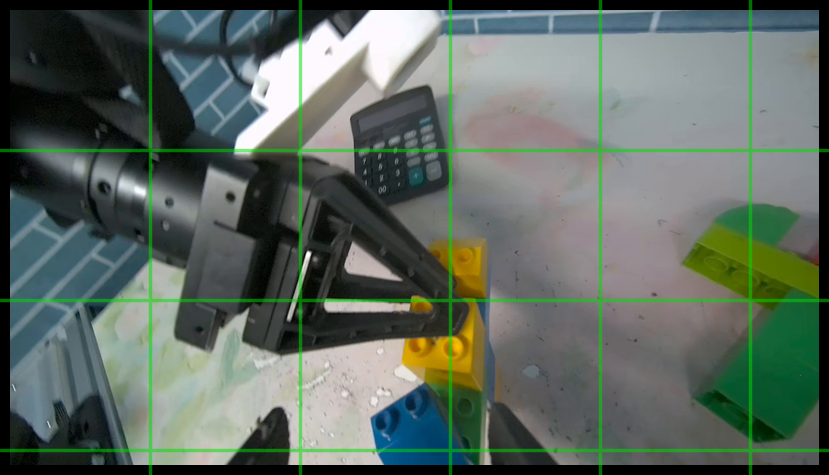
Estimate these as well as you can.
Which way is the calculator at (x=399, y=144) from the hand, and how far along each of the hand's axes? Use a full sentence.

To land the fingertips on the calculator at (x=399, y=144), translate the gripper 23 mm to the right, 10 mm up and 353 mm forward.

